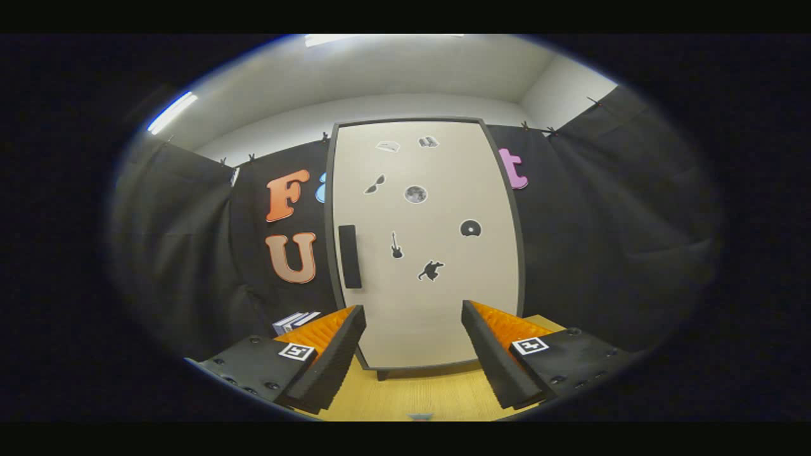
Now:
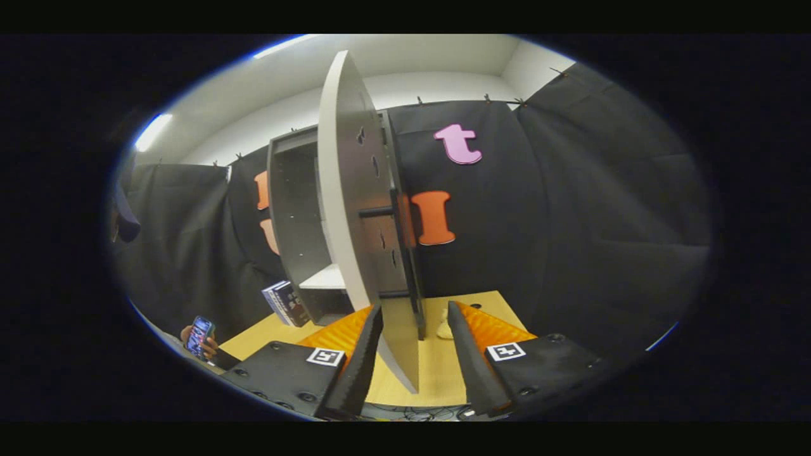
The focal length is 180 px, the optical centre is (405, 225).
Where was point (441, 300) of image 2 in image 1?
hidden
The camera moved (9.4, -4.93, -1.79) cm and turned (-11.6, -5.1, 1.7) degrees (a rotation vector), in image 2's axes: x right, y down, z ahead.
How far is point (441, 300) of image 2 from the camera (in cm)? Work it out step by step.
Match in image 1: hidden, so can't triangulate
Depth: about 85.8 cm
